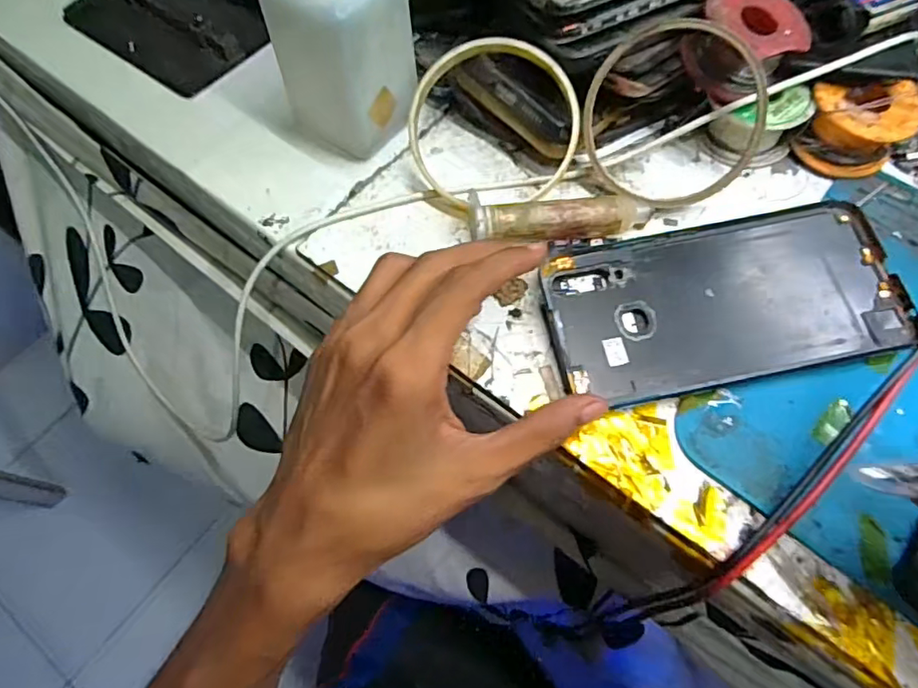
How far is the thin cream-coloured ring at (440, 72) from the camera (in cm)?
28.1
